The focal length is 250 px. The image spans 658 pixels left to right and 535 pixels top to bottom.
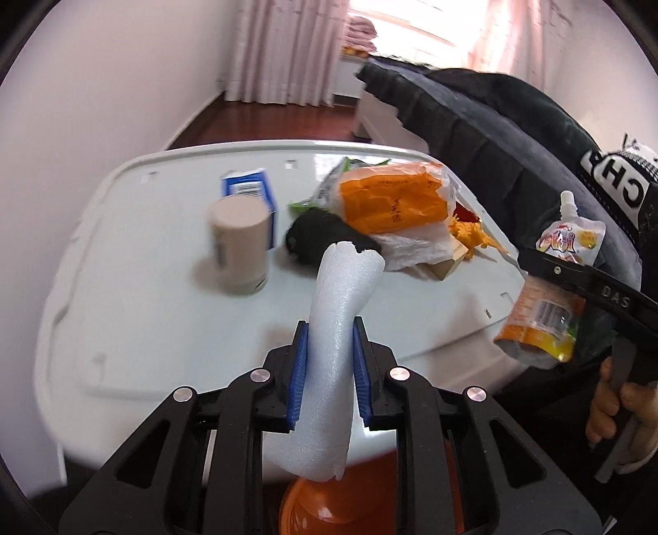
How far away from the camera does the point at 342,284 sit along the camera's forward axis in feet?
0.389

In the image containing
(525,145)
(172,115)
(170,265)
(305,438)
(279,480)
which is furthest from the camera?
(172,115)

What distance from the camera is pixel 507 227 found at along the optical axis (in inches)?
15.30

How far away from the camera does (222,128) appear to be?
4.079 ft

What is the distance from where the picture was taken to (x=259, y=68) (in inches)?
52.41

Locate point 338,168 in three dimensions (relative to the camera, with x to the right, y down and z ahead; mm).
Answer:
(9, -109, 263)

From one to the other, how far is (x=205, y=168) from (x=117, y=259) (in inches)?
7.48

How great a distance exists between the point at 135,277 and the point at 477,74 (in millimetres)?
899

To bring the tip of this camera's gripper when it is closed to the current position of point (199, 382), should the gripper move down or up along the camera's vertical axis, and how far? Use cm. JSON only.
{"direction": "down", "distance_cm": 5.2}

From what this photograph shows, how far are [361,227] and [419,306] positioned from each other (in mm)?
98

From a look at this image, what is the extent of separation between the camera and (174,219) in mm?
254

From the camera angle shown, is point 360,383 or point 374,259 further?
point 374,259

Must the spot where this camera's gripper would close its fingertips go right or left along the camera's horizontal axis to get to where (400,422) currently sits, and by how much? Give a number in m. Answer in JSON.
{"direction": "right", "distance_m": 0.021}

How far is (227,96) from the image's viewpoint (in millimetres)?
1451

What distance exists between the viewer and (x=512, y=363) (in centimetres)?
20.7

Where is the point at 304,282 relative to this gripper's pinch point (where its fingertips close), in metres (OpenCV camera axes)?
(-0.024, -0.021, 0.105)

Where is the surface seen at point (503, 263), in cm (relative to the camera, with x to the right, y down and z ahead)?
(26.0, -0.6, 31.3)

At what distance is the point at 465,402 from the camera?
62 millimetres

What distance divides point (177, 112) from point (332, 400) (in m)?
1.311

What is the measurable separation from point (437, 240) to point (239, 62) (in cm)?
190.1

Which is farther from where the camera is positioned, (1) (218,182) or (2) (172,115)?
(2) (172,115)

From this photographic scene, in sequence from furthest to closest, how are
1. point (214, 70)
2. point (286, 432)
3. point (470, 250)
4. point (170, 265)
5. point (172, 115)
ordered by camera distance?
point (214, 70) > point (172, 115) > point (470, 250) > point (170, 265) > point (286, 432)

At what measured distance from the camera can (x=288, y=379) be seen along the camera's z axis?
77mm

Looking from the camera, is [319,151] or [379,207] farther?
[319,151]

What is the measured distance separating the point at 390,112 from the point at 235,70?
125.3 cm

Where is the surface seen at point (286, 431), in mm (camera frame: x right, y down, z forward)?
(-13, 49, 64)

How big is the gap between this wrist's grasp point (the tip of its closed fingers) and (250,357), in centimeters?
8.7
